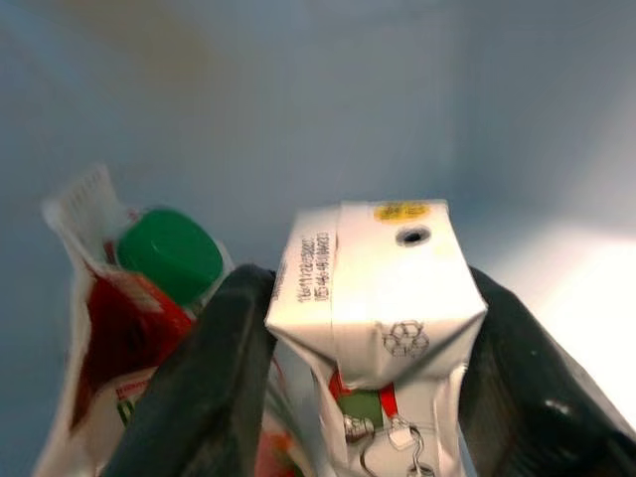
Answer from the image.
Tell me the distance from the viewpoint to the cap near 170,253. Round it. 10 centimeters.
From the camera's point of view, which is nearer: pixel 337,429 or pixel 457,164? Pretty sure it's pixel 337,429.
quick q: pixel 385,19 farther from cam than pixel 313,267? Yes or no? Yes
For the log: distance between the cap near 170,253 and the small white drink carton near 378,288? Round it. ~5 centimeters
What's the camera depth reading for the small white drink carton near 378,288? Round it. 7 centimeters from the camera.
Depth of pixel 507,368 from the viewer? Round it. It's about 6 centimeters away.
